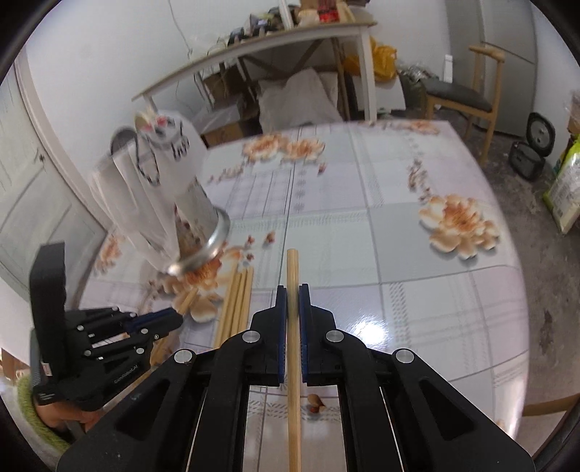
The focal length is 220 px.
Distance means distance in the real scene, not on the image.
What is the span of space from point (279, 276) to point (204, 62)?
958 millimetres

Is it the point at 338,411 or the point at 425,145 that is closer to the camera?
the point at 338,411

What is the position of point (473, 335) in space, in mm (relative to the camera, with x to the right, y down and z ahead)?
(154, 84, 135)

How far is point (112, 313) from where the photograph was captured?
0.16 m

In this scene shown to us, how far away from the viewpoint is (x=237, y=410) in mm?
42

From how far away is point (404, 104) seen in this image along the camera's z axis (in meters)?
1.31

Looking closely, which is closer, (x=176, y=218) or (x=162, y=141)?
(x=162, y=141)

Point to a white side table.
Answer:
[290,40]

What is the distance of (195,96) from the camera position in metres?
1.62

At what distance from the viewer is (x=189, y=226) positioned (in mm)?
227

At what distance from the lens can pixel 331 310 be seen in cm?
18.8

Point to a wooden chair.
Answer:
[468, 98]

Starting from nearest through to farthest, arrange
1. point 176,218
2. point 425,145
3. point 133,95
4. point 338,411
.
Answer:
point 338,411, point 176,218, point 425,145, point 133,95

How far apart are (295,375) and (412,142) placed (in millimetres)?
382

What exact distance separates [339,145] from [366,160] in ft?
0.21

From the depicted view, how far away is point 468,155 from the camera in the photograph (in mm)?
299

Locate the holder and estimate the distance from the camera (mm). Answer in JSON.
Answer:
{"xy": [214, 243], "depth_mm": 258}

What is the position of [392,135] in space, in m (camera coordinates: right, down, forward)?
(0.174, -0.185, 0.345)

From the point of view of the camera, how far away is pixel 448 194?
237mm

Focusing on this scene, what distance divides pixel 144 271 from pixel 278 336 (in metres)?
0.29
